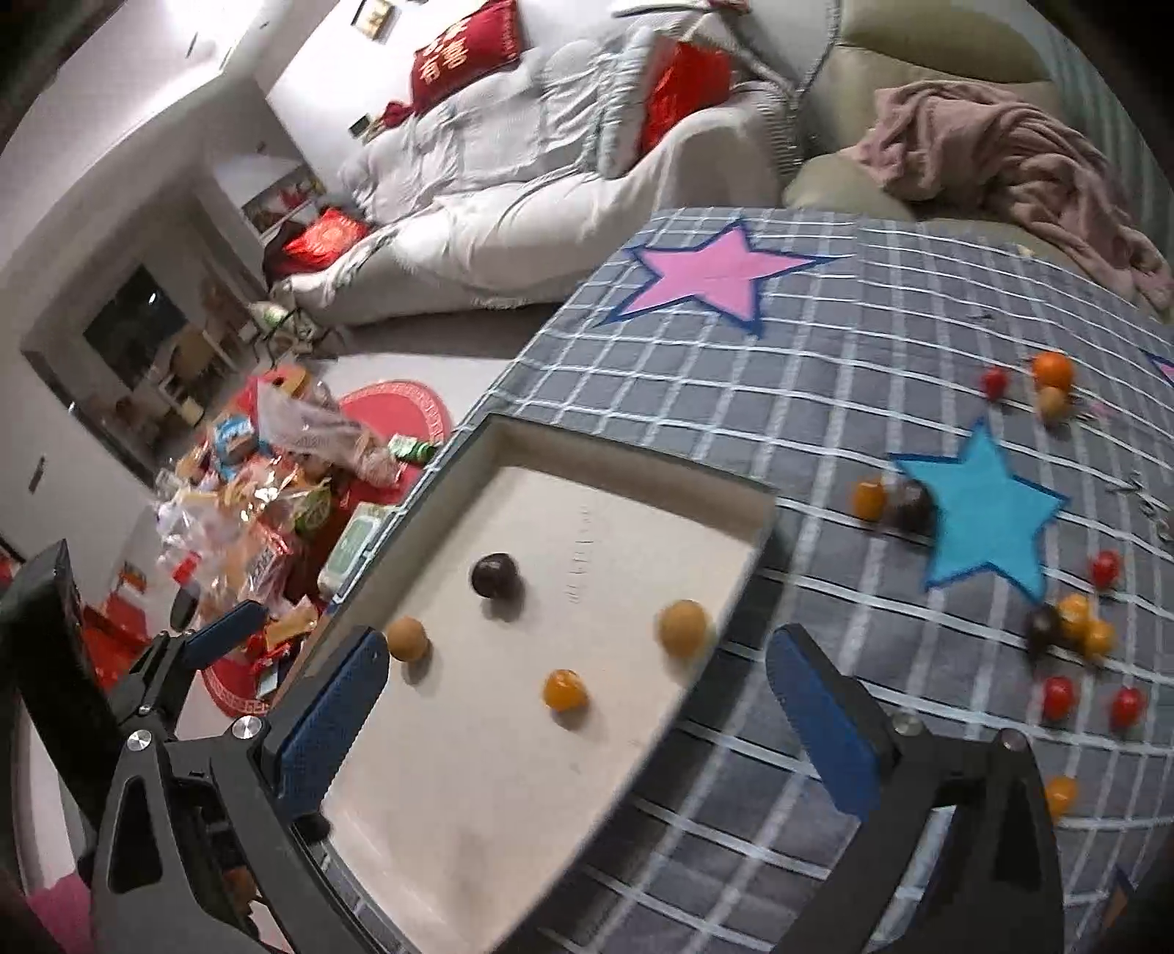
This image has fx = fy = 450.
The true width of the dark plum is 1.2 inches.
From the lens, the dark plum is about 9.6 inches away.
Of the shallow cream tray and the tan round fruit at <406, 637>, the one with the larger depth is the tan round fruit.
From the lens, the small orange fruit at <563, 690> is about 7.8 inches away.
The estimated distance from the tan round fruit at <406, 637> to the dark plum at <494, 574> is 2.6 inches.
